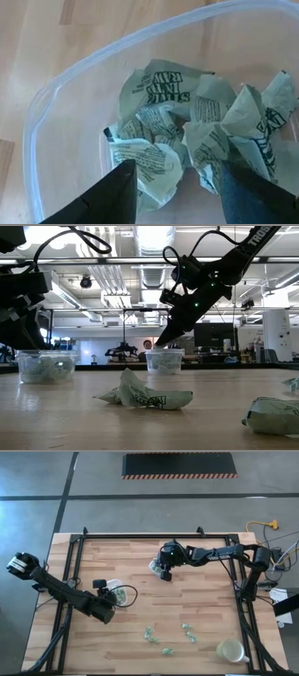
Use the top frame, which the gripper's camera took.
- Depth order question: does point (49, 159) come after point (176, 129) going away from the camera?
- yes
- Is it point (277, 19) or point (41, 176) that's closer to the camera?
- point (277, 19)
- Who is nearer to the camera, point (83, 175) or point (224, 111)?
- point (224, 111)
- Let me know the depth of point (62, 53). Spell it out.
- twenty-two centimetres
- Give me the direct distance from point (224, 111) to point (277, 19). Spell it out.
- six centimetres
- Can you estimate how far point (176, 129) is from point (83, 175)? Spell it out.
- eight centimetres
